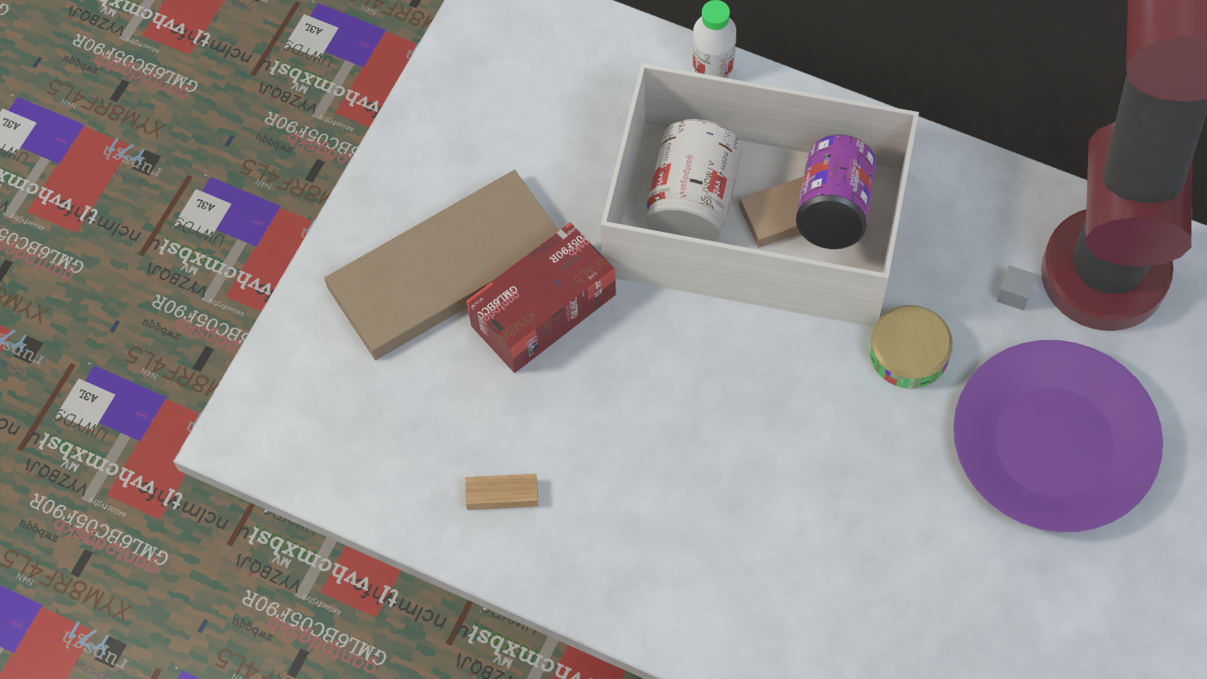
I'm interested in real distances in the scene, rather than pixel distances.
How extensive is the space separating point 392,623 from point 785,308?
3.267 ft

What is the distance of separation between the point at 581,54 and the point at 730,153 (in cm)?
25.0

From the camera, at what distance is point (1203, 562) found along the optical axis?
214.1cm

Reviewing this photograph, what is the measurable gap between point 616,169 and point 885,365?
34.8cm

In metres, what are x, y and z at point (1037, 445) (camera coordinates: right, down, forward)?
(0.451, 0.110, 2.194)

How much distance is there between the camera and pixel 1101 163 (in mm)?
2095

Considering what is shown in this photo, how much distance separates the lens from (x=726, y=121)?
7.628 feet

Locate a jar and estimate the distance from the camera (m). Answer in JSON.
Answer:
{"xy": [694, 179], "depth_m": 2.235}

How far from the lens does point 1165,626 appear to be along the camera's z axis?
6.934ft

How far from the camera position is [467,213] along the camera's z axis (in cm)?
229.7

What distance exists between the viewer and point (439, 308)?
88.54 inches

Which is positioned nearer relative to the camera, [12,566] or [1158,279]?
[1158,279]

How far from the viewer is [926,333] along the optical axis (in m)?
2.216

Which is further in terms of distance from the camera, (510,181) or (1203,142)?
(1203,142)

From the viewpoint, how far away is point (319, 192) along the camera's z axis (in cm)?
330.5

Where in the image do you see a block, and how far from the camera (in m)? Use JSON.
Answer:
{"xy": [501, 491], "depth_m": 2.169}

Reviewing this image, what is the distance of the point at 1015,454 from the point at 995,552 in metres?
0.109

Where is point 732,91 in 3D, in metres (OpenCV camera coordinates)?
(0.138, -0.266, 2.266)

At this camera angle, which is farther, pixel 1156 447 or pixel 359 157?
pixel 359 157
